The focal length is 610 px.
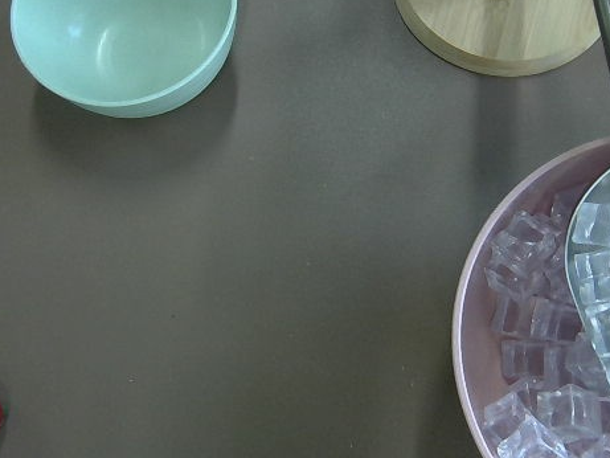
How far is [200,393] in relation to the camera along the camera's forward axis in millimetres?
357

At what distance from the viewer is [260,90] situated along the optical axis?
406 millimetres

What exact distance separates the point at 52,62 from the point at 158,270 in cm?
14.2

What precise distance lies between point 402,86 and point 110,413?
27.1 cm

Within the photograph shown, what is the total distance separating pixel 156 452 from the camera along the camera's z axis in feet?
1.149

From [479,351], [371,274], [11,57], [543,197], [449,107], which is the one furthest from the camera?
[11,57]

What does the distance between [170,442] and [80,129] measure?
0.686 ft

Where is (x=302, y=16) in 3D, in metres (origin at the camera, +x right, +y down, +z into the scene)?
(-0.002, -0.144, 0.419)

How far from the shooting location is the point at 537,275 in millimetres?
306

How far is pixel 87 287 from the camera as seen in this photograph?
1.243 feet

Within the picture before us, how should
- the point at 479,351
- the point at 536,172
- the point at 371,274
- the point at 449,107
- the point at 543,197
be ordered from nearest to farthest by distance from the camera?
the point at 536,172 → the point at 543,197 → the point at 479,351 → the point at 371,274 → the point at 449,107

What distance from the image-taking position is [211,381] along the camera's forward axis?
0.359 meters

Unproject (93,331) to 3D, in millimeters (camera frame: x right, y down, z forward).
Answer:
(-128, 62, 371)

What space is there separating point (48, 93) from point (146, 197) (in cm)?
10.3

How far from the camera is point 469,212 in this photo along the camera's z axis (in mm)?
375

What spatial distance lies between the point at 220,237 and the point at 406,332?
128 mm

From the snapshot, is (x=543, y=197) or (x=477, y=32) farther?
(x=477, y=32)

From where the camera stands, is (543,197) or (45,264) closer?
(543,197)

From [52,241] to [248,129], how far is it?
0.467 ft

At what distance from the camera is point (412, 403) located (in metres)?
0.348

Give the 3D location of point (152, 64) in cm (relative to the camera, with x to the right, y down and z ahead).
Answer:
(-9.9, -10.8, 40.5)

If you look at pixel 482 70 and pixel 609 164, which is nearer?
pixel 609 164

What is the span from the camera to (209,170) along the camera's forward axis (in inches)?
15.51
